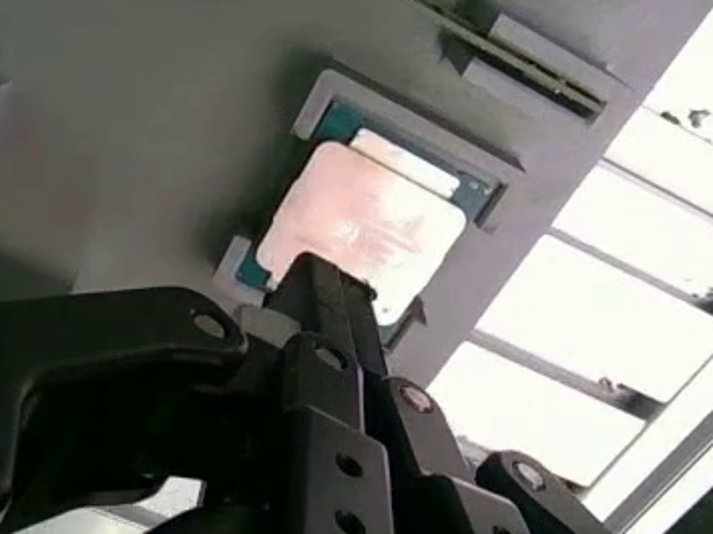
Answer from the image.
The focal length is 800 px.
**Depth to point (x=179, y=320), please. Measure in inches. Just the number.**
4.2

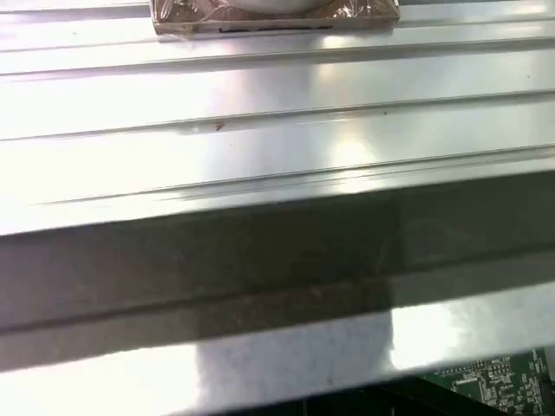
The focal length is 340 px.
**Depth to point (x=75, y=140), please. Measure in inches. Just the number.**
7.9

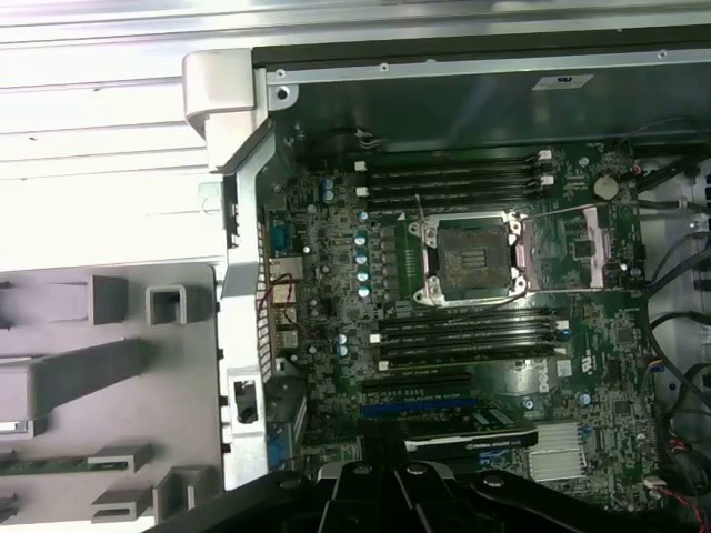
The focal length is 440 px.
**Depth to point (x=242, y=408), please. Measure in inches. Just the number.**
8.0

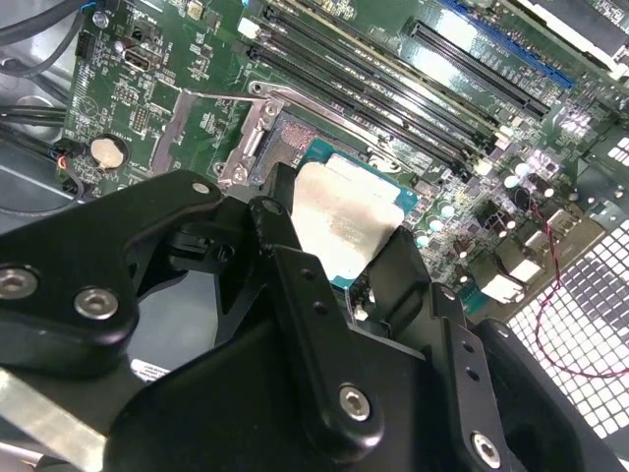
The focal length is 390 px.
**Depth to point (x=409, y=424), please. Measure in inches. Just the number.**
2.8

